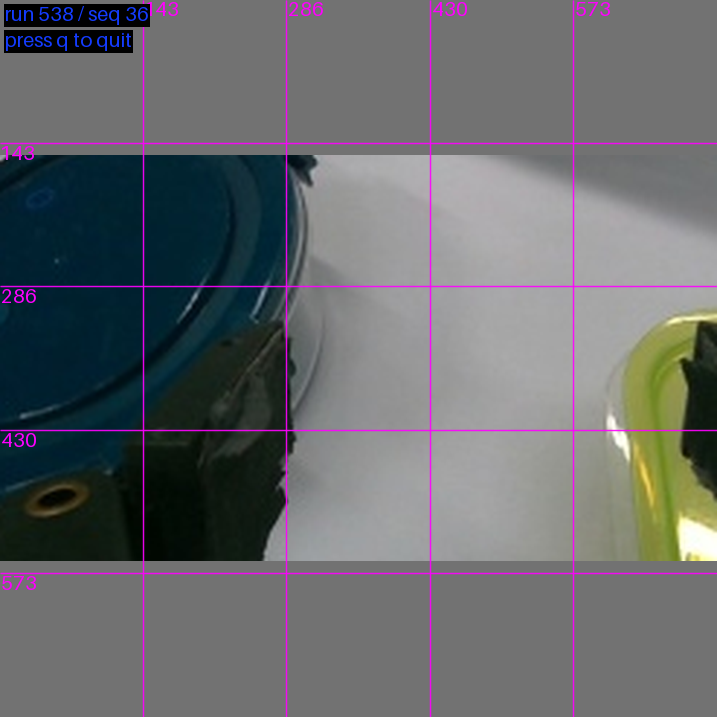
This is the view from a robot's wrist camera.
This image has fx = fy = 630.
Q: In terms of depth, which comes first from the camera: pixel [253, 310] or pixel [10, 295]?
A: Pixel [253, 310] is closer to the camera.
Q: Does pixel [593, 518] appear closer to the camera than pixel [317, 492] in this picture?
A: Yes.
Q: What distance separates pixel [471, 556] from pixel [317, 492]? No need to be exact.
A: Roughly 5 cm in a straight line.
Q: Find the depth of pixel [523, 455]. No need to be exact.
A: Estimated at 20 cm.
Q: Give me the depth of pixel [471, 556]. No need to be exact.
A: The depth is 19 cm.
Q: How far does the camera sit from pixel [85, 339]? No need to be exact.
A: The depth is 18 cm.
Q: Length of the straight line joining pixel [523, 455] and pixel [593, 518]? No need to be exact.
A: Roughly 3 cm in a straight line.
